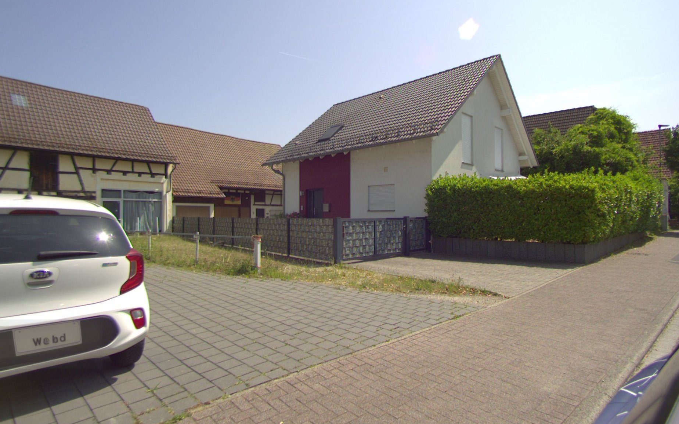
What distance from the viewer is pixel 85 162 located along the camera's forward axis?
768 inches

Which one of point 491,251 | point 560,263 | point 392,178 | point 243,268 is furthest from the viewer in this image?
point 392,178

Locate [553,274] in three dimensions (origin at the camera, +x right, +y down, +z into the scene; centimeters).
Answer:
(491, 138, 836)

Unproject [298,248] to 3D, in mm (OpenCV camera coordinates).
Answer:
(-1341, 1141, 11985)

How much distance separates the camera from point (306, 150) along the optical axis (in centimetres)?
1857

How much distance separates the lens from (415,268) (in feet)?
31.6

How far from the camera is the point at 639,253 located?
41.1ft

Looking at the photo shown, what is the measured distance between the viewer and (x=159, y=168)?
22494 millimetres

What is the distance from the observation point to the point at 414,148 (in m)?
14.5

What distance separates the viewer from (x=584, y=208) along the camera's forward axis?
33.9 feet

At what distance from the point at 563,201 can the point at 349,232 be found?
630 cm

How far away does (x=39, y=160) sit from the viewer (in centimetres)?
1805

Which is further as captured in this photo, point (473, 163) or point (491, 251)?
point (473, 163)

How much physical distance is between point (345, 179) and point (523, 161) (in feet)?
36.9

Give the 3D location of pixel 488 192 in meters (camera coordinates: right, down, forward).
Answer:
(4.92, -0.61, 12.04)

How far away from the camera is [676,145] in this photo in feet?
78.1

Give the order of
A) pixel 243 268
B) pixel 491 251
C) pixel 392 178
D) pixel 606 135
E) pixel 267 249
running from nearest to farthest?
pixel 243 268 → pixel 491 251 → pixel 267 249 → pixel 392 178 → pixel 606 135

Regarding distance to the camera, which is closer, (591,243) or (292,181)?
(591,243)

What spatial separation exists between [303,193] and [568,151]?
15.7 meters

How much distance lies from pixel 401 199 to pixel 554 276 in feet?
24.3

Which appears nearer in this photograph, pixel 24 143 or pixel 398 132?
pixel 398 132

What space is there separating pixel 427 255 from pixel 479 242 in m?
1.92

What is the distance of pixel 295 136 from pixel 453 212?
12460 mm
